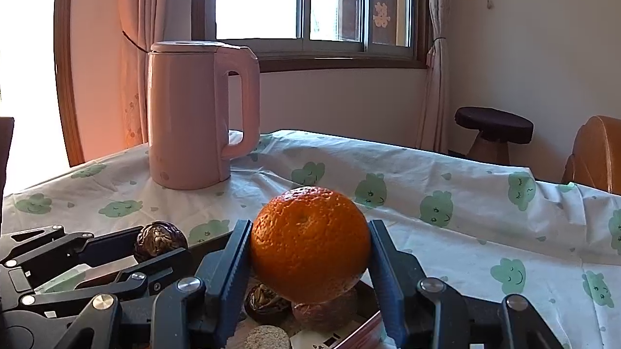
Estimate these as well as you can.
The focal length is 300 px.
Query: Looking from the camera, where would a wedge on the orange @ (x=310, y=245) stop it from drifting sideways into the dark wrinkled fruit @ (x=159, y=237), right or left? Format: JSON
Result: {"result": "left"}
Query: From the camera's perspective, is 'to the left of the orange @ (x=310, y=245)' a wrong description of where the dark wrinkled fruit @ (x=159, y=237) is? Format: JSON
Result: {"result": "no"}
